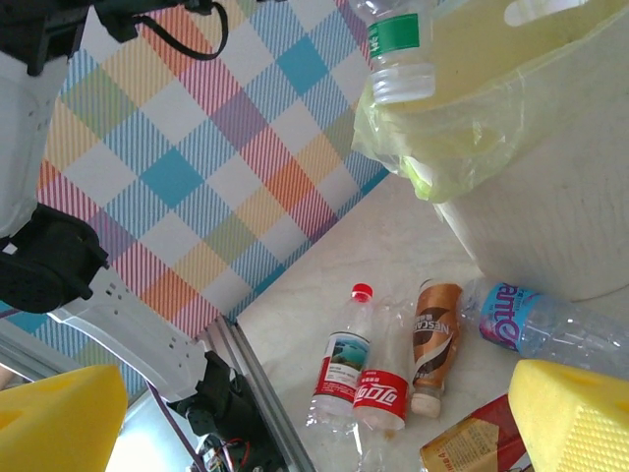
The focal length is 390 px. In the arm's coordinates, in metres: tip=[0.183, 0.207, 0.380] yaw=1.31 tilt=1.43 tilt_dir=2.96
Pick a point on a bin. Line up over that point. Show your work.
Bin: at (550, 197)
Where the gripper would land: below the picture
Offset right in the picture ≈ 0.136 m
Offset up in the picture ≈ 0.242 m
Picture right, in the arm's axes = (cos(yaw), sin(yaw)) = (cos(1.31), sin(1.31)) = (0.258, 0.966)
Picture up, in the arm's axes = (-sin(yaw), cos(yaw)) = (-0.966, 0.258)
Move = offset right × picture right + offset up × picture up = 0.136 × (0.258, 0.966) + 0.242 × (-0.966, 0.258) = (-0.199, 0.194) m
New position = tip + move = (0.183, 0.207) + (-0.199, 0.194) = (-0.016, 0.401) m
Distance to move = √((-0.199)² + 0.194²) = 0.278 m
Lined up before the move (within 0.02 m)? 0.278 ≥ 0.02, so no
